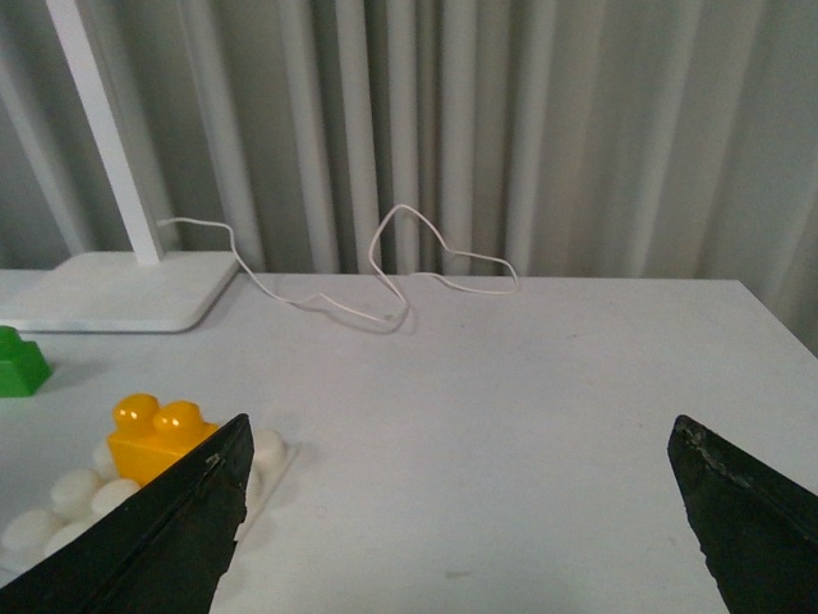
From the end effector fingertips to the block at (155, 435) it is 25.7 centimeters.
